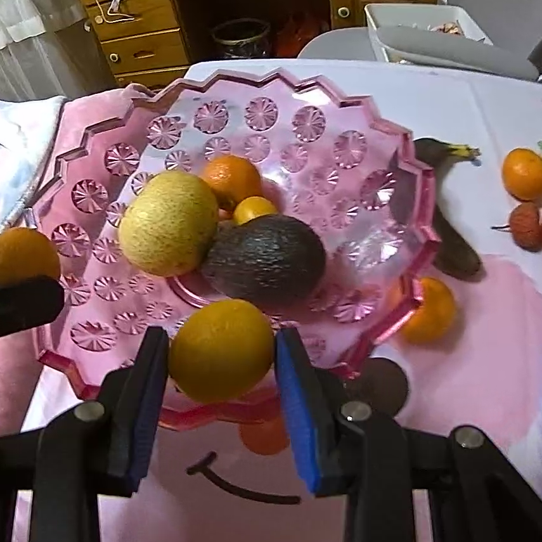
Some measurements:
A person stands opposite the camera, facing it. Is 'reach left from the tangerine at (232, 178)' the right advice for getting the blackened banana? yes
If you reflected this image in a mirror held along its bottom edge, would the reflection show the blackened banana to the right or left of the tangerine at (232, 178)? right
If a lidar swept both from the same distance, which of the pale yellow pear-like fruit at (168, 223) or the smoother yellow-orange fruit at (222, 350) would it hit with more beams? the pale yellow pear-like fruit
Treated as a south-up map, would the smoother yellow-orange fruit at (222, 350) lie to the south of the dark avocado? no
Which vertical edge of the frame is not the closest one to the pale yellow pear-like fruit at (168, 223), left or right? right
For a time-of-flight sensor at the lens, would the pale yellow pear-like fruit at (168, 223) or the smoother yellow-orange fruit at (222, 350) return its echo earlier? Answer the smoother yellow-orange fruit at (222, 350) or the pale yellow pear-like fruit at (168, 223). the smoother yellow-orange fruit
